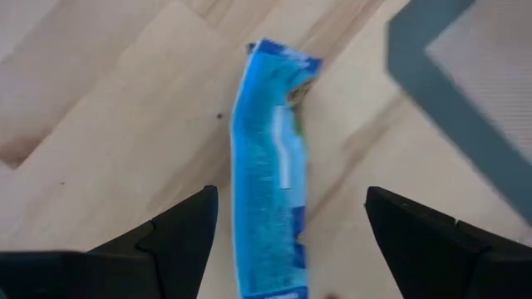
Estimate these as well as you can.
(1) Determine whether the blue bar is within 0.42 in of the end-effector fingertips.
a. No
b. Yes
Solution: a. No
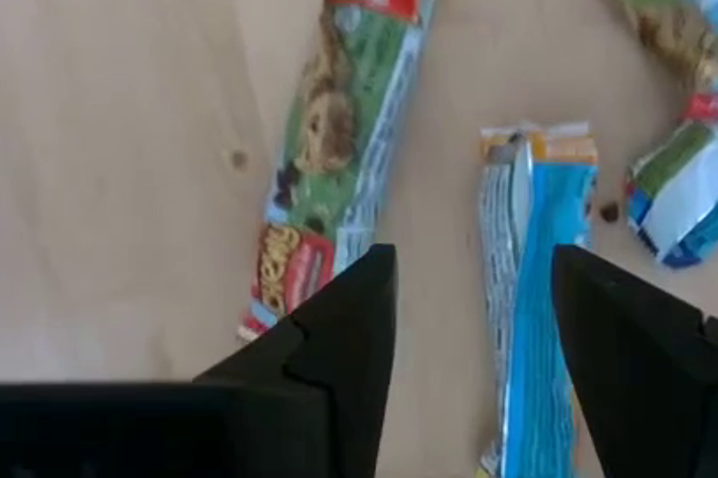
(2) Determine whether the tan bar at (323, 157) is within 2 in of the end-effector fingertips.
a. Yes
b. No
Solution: b. No
